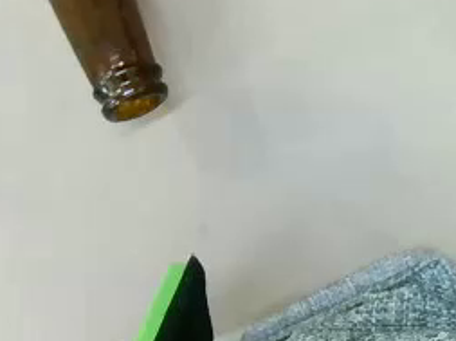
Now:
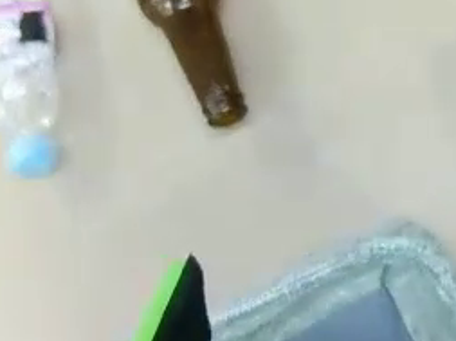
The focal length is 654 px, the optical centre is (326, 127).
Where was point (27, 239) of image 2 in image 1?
out of view
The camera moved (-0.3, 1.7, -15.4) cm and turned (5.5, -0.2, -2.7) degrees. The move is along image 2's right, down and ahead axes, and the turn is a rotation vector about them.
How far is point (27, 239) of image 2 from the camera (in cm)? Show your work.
Match in image 1: out of view, so can't triangulate
Estimated depth ≈ 39.5 cm
